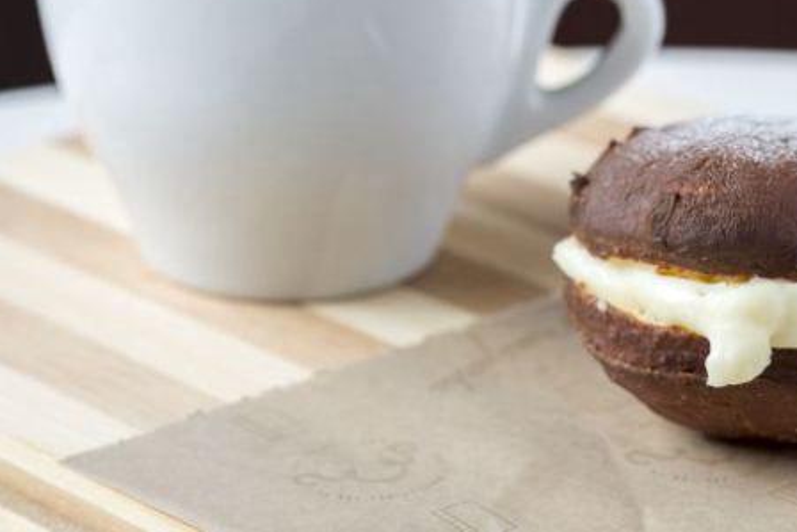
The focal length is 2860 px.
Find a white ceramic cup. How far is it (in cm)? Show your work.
Pixel: (315, 91)
Opposite edges: (75, 112), (657, 43)
Apparent size = √((657 - 75)² + (112 - 43)²) = 586 px
Real size ≈ 10.8 cm
Distance from the camera = focal length × real size / apparent size = 2860 × 10.8 / 586 = 52.7 cm
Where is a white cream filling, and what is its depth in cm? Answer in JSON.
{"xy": [785, 315], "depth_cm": 45.3}
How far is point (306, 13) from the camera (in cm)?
51.0
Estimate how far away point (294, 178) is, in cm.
52.6
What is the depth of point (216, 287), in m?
0.541
